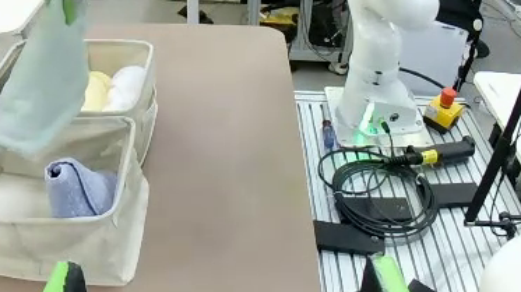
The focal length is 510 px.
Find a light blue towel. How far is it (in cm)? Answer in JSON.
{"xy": [81, 192], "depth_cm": 59.6}
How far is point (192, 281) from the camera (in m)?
0.69
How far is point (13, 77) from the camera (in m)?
0.59
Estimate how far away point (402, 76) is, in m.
2.51
